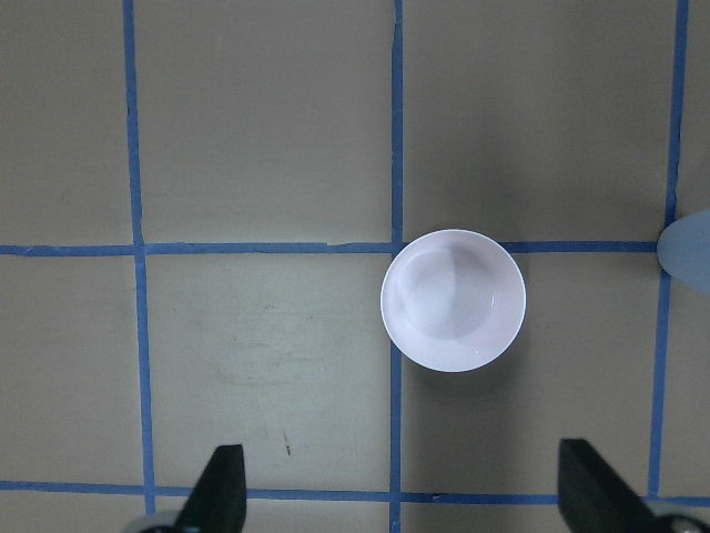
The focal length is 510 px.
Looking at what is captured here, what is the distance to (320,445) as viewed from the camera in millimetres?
494

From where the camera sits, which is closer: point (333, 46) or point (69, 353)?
point (333, 46)

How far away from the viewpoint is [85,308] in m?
0.491

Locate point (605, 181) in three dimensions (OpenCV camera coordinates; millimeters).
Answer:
(218, -77, 454)

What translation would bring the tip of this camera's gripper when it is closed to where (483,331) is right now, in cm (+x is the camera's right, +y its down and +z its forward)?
(10.0, -0.1, 30.0)

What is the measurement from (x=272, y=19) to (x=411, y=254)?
24.1 centimetres

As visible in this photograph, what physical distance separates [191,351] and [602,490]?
1.412 feet

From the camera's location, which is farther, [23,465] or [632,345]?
[23,465]

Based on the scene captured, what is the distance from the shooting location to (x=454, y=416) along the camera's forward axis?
0.484 metres

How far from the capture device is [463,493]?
49.1 centimetres

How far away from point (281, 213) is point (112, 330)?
0.198 meters

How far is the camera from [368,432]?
19.27 inches

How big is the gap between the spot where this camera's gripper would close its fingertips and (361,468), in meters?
0.360

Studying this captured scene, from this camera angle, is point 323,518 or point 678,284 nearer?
point 678,284

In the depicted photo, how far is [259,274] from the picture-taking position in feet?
1.570

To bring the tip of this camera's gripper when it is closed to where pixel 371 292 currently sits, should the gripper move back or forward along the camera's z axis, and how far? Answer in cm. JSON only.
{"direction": "forward", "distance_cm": 31.5}

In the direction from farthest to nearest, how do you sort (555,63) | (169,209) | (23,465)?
1. (23,465)
2. (169,209)
3. (555,63)

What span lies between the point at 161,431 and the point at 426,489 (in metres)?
0.262

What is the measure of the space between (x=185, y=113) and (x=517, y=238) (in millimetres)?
320

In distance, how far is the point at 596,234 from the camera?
45.9 centimetres

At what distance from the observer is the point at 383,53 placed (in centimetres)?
45.2

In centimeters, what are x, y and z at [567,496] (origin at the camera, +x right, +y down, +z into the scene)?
(5.7, 6.2, 14.0)

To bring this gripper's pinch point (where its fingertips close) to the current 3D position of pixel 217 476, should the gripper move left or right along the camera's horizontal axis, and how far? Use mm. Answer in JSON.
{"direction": "left", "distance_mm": 47}

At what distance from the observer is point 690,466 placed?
477 mm

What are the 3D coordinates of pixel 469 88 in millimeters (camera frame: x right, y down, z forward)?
(98, -158, 451)

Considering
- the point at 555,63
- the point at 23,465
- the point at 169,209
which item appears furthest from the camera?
the point at 23,465

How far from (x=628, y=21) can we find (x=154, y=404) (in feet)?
1.809
